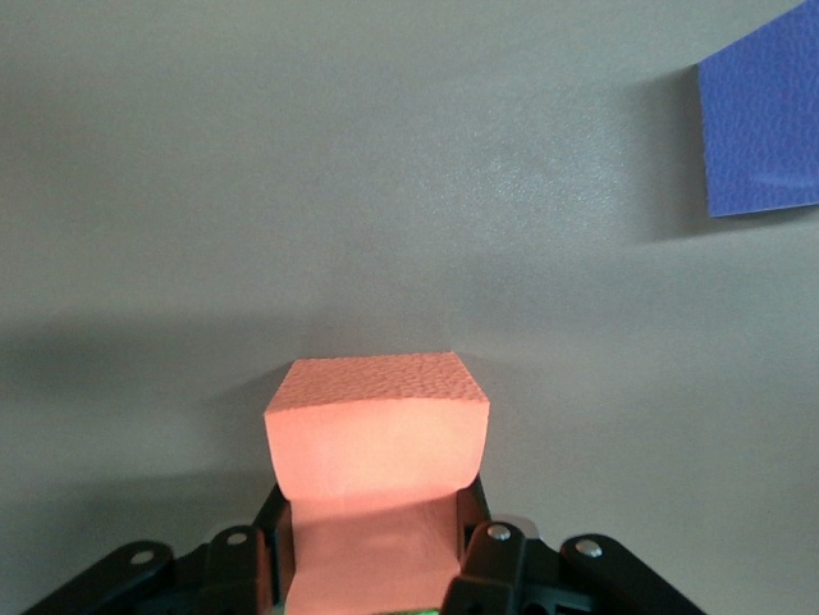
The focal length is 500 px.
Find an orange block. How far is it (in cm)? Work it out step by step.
Position in the image: (376, 438)
Edge pixels: (281, 489), (473, 480)
Size in the image = √((473 - 281)² + (489 - 480)²) = 192 px
True size ≈ 5.3 cm
Depth = focal length × true size / size in the image = 500 × 5.3 / 192 = 13.8 cm
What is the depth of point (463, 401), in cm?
13.4
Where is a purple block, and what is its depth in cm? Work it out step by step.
Position in the image: (760, 82)
Edge pixels: (758, 30), (758, 210)
Size in the image = 210 - 30 = 180 px
True size ≈ 5.8 cm
Depth = focal length × true size / size in the image = 500 × 5.8 / 180 = 16.1 cm
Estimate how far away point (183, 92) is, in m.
0.177
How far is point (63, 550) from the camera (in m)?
0.189
